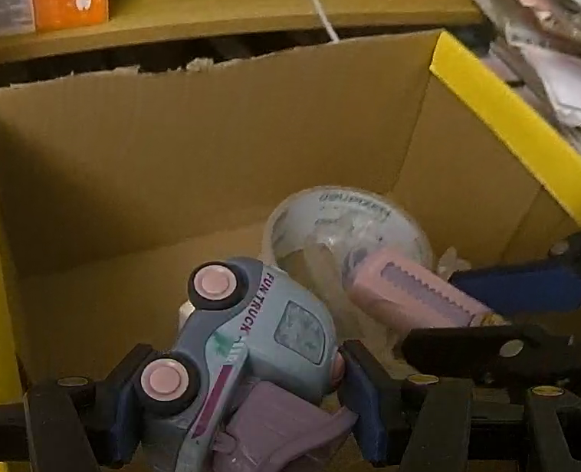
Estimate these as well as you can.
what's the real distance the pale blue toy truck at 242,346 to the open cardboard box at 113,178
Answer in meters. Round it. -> 0.16
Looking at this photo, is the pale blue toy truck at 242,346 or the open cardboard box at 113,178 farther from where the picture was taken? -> open cardboard box
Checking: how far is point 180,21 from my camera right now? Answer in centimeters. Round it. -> 41
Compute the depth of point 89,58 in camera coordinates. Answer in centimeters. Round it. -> 42
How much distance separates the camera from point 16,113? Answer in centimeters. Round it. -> 21
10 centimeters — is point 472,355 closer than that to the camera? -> No.
